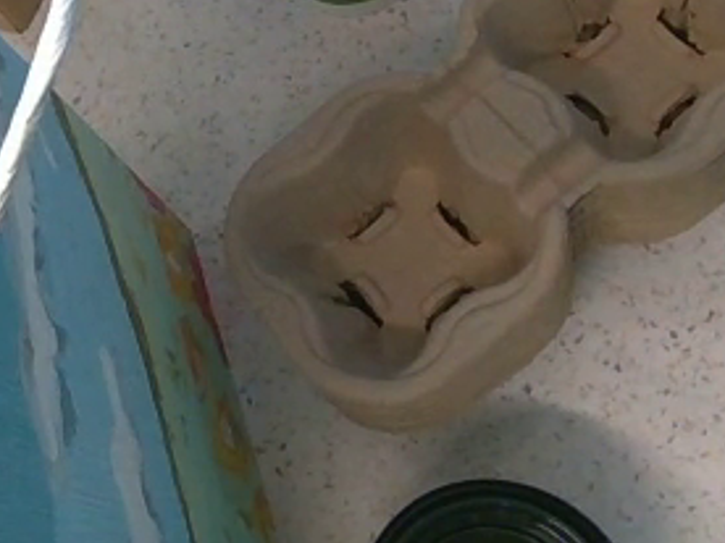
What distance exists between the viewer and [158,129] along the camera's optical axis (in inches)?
19.26

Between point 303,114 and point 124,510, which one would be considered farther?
point 303,114

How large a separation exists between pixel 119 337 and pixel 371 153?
0.129 metres

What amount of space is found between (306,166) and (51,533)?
18.7 cm

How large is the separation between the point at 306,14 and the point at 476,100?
0.549ft

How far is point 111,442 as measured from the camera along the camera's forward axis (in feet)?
0.846

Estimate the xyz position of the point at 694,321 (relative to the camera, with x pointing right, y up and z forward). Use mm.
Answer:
(126, -18, 414)

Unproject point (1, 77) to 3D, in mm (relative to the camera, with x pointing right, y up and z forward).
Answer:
(-93, 50, 254)

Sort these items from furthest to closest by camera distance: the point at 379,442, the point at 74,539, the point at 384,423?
the point at 379,442 > the point at 384,423 > the point at 74,539

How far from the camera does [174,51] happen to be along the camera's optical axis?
0.502 metres

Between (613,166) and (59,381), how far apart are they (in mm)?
191

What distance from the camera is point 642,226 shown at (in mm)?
361

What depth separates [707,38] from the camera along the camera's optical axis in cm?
37.7

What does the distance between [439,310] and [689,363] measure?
0.338 ft

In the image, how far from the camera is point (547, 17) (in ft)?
1.246

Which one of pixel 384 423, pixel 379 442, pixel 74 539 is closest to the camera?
pixel 74 539

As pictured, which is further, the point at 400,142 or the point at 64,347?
the point at 400,142

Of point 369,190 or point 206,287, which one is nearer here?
point 369,190

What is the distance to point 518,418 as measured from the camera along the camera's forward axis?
0.416 m

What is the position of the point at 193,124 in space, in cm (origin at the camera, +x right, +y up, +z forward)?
(-8.2, 7.1, 48.6)

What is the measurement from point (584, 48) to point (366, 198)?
0.327 feet

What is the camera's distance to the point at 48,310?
23.9cm

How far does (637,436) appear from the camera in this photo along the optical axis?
0.405 m
